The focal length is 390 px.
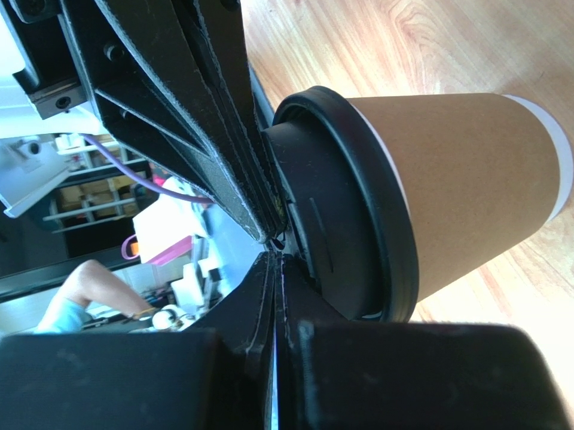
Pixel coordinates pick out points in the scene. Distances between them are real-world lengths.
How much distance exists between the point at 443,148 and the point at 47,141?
1.15 meters

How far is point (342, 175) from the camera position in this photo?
0.367ft

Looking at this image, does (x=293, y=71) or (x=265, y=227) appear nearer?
(x=265, y=227)

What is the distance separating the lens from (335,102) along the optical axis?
11.7 centimetres

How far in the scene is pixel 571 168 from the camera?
0.14m

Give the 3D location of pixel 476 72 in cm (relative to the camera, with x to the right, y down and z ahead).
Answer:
(8.4, -6.3, 17.1)

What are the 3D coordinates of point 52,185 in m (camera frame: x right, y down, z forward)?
(-0.614, -0.078, 0.990)

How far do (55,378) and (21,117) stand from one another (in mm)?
420

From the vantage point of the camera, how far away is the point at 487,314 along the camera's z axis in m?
0.20

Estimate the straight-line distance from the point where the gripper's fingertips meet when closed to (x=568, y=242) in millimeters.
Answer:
116

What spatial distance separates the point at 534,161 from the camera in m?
0.14

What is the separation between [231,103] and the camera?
4.71 inches

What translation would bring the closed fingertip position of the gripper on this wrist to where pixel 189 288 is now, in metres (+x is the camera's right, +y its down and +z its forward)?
(-0.266, 0.187, 0.909)

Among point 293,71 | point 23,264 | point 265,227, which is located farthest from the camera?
point 23,264

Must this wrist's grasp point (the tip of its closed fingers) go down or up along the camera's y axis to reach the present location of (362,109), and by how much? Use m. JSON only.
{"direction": "up", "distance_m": 0.049}

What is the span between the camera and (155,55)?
0.10 m

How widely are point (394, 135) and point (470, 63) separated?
0.09m

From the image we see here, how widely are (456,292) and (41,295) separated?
434.8 cm

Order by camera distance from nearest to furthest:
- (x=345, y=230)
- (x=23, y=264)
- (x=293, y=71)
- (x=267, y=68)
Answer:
(x=345, y=230)
(x=293, y=71)
(x=267, y=68)
(x=23, y=264)

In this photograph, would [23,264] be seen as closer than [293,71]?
No

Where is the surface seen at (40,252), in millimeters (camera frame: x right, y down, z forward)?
(-2559, 388, 3919)

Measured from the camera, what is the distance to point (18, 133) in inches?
14.82

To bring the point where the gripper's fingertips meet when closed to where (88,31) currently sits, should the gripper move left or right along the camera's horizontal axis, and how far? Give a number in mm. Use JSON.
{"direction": "left", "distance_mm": 56}

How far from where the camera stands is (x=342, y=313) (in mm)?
116

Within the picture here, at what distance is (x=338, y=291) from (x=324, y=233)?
17 millimetres

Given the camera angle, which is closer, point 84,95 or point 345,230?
point 345,230
